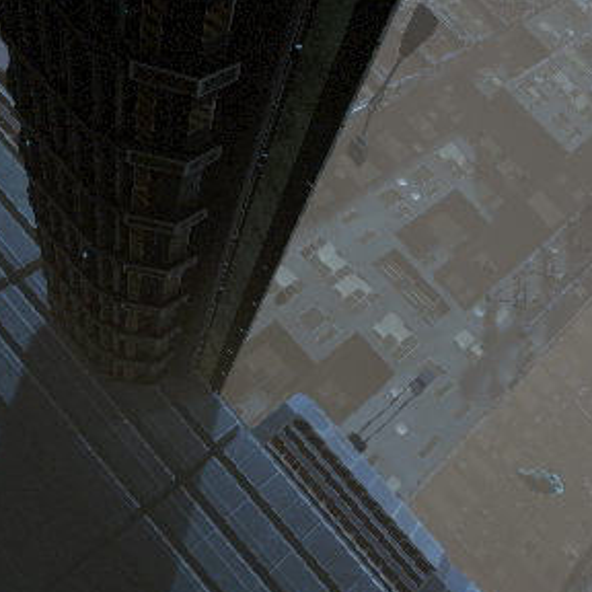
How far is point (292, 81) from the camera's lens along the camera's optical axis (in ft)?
25.6

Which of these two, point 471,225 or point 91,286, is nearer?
point 91,286

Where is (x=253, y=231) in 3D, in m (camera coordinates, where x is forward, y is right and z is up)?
(10.51, -0.62, 1.02)

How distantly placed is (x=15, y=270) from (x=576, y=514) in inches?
2275

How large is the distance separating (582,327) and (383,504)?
60.8 metres

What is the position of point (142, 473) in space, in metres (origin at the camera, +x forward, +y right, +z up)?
(14.64, -3.25, -3.86)

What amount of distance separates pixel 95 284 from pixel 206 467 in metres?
5.70

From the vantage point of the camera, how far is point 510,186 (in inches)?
1625

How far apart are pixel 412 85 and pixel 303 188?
3485 centimetres

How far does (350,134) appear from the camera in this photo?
38.1 metres

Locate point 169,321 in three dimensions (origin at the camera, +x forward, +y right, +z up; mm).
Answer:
(12355, -2253, -474)

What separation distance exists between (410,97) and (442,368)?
678 inches

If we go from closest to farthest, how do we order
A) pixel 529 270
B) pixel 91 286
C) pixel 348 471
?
pixel 91 286
pixel 348 471
pixel 529 270

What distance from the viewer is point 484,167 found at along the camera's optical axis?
4118 cm

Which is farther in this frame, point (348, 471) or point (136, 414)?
point (348, 471)

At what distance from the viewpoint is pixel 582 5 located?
1815 inches

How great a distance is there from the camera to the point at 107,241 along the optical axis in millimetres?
9833

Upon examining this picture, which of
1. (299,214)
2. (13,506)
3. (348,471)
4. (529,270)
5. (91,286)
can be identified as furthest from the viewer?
(529,270)

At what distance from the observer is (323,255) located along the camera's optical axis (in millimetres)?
35411

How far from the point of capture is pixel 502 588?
182 ft

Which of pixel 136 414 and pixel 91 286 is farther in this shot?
pixel 136 414

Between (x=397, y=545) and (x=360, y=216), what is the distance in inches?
942

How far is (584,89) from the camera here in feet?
140
